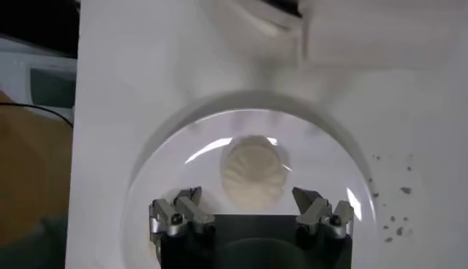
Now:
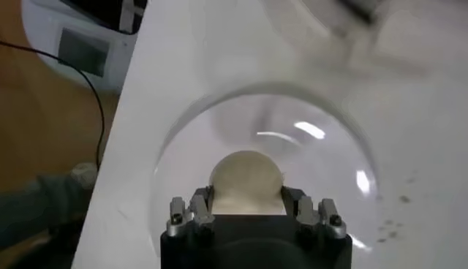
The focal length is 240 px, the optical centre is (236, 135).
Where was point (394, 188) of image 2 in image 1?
[392, 181]
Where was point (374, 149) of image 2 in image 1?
[361, 144]
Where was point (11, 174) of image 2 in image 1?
[16, 221]
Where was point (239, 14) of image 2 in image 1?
[183, 27]
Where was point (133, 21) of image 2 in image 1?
hidden
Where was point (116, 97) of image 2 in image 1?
hidden
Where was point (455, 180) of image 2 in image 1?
[458, 159]
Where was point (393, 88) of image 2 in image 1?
[369, 73]
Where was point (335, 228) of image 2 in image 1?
on the gripper
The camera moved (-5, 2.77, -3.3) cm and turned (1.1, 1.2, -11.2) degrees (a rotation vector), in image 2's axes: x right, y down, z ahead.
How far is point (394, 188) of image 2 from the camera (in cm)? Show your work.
Match in image 1: (392, 181)
Lens distortion: small
Corrected for the turn = (392, 181) rotated by (-1.1, -1.2, 11.2) degrees = (374, 214)
Shift in y = 214 − 188 = 26 px
Pixels from centre = 214 − 135 = 79 px
Depth = (focal length × move down − pixels from centre × move ahead) ÷ shift = (240 × 2.77 − 79 × (-3.3)) ÷ 26 = (664.8 − (-260.7)) ÷ 26 = 925.5 ÷ 26 = 35.6 cm
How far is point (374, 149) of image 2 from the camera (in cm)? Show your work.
Match in image 1: (361, 144)
Lens distortion: small
Corrected for the turn = (361, 144) rotated by (-1.1, -1.2, 11.2) degrees = (350, 172)
Shift in x = 350 − 374 = -24 px
Pixels from centre = 350 − 236 = 114 px
Depth = (focal length × move right − pixels from centre × move ahead) ÷ shift = (240 × (-5) − 114 × (-3.3)) ÷ (-24) = (-1200 − (-376.2)) ÷ (-24) = -823.8 ÷ (-24) = 34.3 cm
